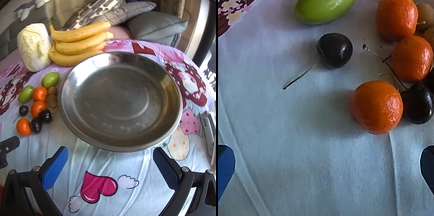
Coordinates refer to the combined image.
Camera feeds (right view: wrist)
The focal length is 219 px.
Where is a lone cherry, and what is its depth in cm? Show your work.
Location: (334, 50)
Endpoints: (327, 33), (343, 65)
Apparent span = √((343 - 327)² + (65 - 33)²) = 36 px
True span ≈ 2.6 cm
Distance = focal length · true span / apparent span = 219 · 2.6 / 36 = 15.8 cm
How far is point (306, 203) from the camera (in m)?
0.13
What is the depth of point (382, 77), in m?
0.17
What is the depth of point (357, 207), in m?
0.13
